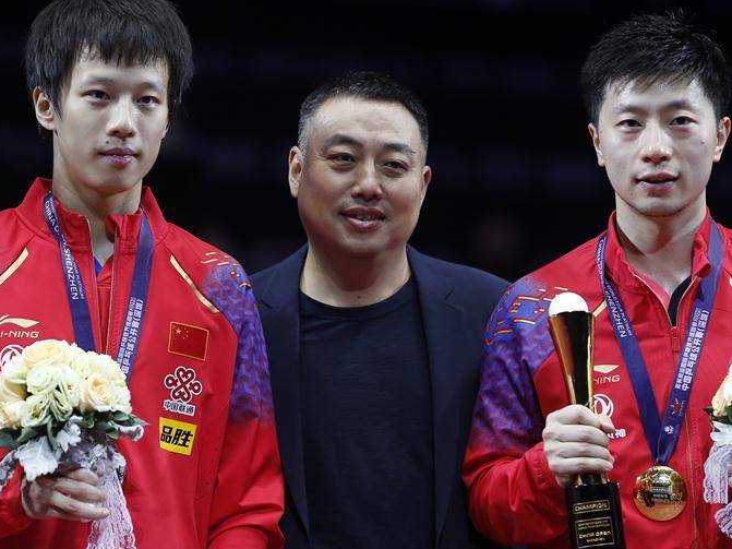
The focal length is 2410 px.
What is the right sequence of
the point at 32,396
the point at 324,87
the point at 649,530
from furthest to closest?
the point at 324,87
the point at 649,530
the point at 32,396

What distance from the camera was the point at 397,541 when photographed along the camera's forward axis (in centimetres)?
577

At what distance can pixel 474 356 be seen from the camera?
611cm

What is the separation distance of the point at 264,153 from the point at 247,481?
267 inches

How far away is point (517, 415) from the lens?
571 cm

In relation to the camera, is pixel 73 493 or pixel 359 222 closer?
pixel 73 493

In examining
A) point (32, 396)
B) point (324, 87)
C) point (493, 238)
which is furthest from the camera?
point (493, 238)

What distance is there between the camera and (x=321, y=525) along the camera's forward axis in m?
5.80

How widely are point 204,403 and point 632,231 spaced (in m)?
1.25

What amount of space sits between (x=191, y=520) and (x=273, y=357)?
895 mm

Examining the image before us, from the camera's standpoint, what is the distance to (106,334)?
513 cm

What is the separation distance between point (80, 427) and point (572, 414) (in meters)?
1.13

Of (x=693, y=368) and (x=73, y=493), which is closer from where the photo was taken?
(x=73, y=493)

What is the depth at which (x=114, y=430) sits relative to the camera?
4.52m

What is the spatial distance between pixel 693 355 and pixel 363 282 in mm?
1076

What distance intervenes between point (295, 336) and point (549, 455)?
1.06m

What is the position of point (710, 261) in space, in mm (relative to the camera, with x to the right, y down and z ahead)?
(823, -31, 5741)

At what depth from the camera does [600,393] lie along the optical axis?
18.2 ft

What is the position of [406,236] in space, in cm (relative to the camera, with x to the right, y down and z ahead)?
(10, -10, 622)

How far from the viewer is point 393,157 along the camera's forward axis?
20.1 feet

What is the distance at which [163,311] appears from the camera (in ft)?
17.4

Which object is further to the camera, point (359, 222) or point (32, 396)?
point (359, 222)

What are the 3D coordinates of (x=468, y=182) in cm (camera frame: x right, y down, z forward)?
(53, -48, 1247)
